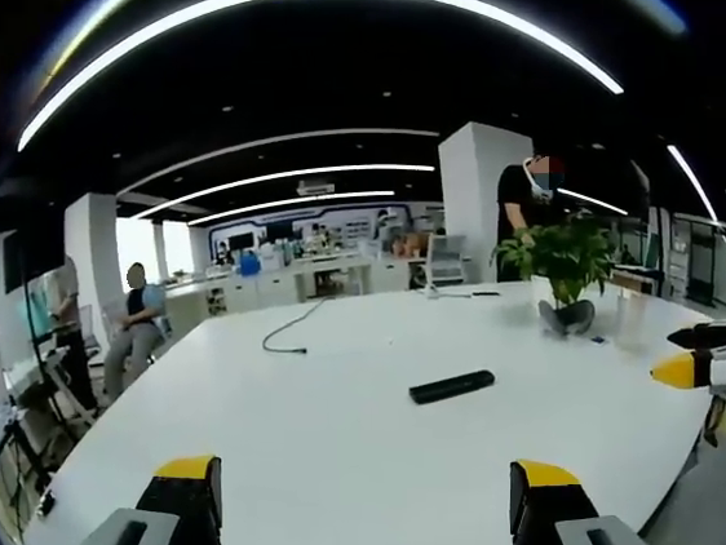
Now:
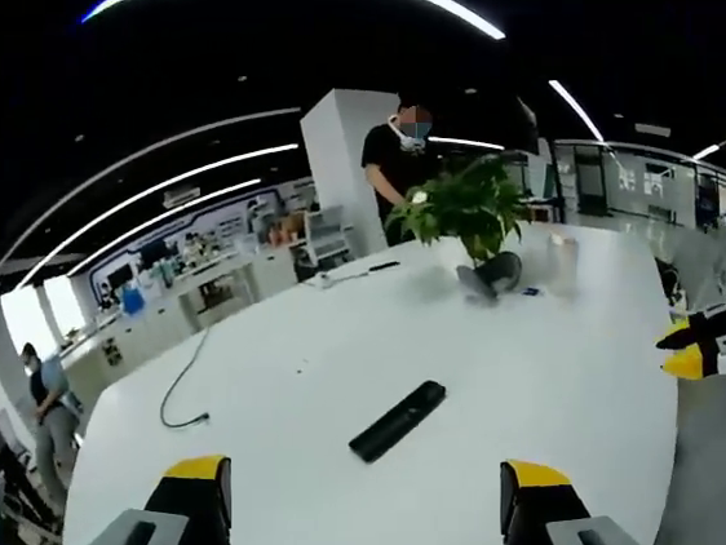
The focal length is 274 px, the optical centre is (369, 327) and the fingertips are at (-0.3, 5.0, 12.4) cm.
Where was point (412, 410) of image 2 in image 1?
[466, 383]
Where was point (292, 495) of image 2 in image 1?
[351, 408]
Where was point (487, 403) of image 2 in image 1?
[524, 397]
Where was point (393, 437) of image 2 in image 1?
[445, 394]
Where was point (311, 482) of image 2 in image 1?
[370, 405]
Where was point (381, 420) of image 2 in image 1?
[440, 382]
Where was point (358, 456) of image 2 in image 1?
[413, 398]
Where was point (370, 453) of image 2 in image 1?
[423, 399]
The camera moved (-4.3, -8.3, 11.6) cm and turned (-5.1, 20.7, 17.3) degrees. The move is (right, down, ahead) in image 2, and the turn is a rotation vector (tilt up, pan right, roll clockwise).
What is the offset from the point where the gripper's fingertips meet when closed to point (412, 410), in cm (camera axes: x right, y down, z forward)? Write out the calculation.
Match in image 1: (466, 383)
Lens distortion: small
Without the rotation = (466, 383) rotated by (5.1, -20.7, -17.3) degrees = (372, 341)
Parallax in y = 341 − 410 = -69 px
Pixels from centre = 341 − 327 = 14 px
Depth = (focal length × move down − pixels from centre × move ahead) / parallax = (274 × (-8.3) − 14 × 11.6) / (-69) = (-2274.2 − 162.4) / (-69) = -2436.6 / (-69) = 35.3 cm
Right of the camera ≈ 5.7 cm
Down from the camera ≈ 11.1 cm
From the fingertips = (right, down, depth) − fingertips = (5.7, 11.1, 35.3) − (-0.3, 5.0, 12.4) = (6.0, 6.1, 22.9) cm
Between the fingers? no
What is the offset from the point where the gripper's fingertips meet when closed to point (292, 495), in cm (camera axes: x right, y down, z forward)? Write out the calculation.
Match in image 1: (351, 408)
Lens distortion: too large to triangulate
Depth ≈ 26.8 cm
Right of the camera ≈ -9.1 cm
Down from the camera ≈ 19.7 cm
From the fingertips = (right, down, depth) − fingertips = (-9.1, 19.7, 26.8) − (-0.3, 5.0, 12.4) = (-8.8, 14.7, 14.4) cm
Between the fingers? no
